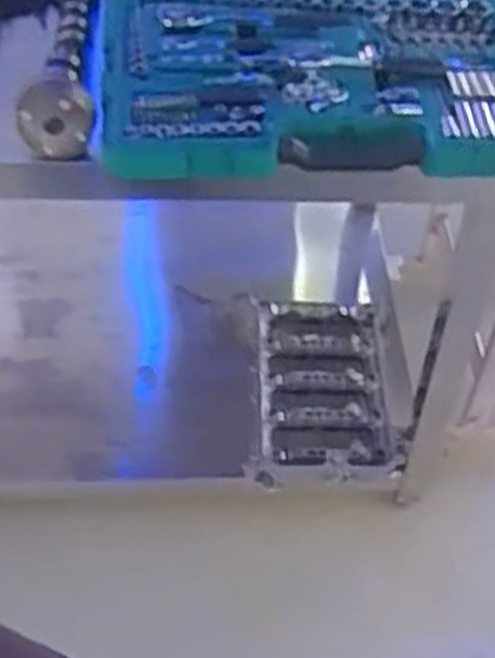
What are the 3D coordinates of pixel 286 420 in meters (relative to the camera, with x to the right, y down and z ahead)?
(0.070, 0.161, 1.669)

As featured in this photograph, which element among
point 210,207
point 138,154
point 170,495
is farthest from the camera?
point 210,207

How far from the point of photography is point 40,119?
1.08 meters

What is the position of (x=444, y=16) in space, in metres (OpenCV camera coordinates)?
(0.264, -0.415, 1.293)

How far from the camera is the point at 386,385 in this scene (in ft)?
5.52

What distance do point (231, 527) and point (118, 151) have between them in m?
0.81

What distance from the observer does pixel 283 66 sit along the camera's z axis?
119.2cm

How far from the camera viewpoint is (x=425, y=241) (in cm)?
211.4

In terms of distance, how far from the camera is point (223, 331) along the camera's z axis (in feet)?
5.98

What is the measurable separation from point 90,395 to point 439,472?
67.6 cm

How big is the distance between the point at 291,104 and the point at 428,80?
7.08 inches

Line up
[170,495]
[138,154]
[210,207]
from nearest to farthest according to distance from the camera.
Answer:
[138,154] < [170,495] < [210,207]

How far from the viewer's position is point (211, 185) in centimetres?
113.4

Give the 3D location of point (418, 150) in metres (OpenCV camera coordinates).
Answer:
(0.196, -0.203, 1.100)

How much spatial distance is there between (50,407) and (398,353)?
657mm

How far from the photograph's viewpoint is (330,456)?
5.247 feet

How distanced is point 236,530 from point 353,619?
431 mm

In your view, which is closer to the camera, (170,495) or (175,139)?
(175,139)

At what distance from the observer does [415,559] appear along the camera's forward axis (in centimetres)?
187.9

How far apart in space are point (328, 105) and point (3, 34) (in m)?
0.47

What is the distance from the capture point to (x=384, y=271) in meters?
2.16

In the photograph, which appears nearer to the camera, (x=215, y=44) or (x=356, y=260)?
(x=215, y=44)

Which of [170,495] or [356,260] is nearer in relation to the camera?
[170,495]
